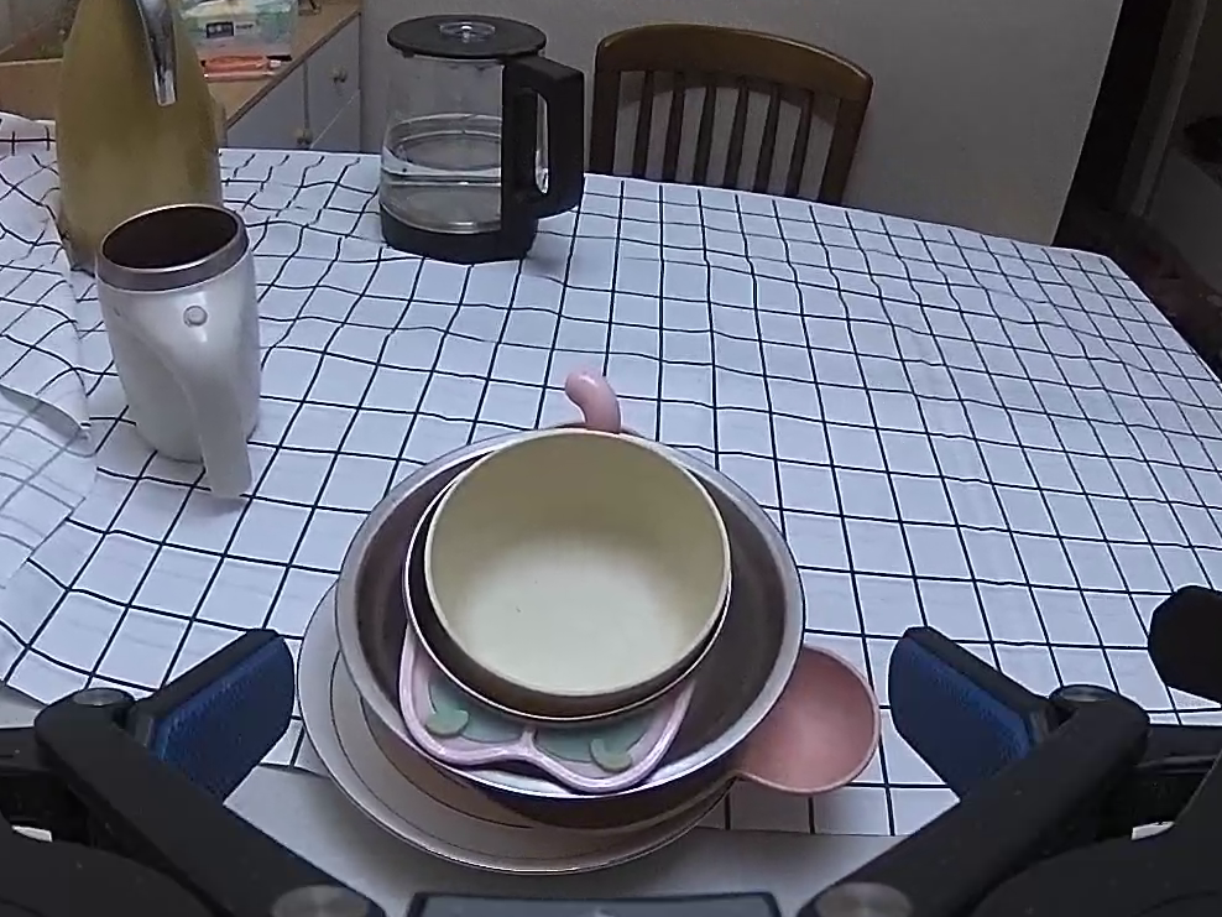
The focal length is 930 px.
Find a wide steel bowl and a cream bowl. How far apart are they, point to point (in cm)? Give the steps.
Wide steel bowl: at (760, 582), depth ≈ 37.0 cm
Cream bowl: at (580, 582), depth ≈ 36.6 cm
Gap in the image plane ≈ 7.3 cm
Depth gap = 37.0 − 36.6 = 0.4 cm
Distance = √(gap in the image plane² + depth gap²) = √(7.3² + 0.4²) = 7.3 cm
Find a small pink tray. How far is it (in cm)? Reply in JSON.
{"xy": [543, 736], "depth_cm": 30.7}
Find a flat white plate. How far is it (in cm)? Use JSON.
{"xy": [358, 767], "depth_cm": 35.1}
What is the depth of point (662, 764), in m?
0.30
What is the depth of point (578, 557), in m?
0.37
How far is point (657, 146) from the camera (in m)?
1.50
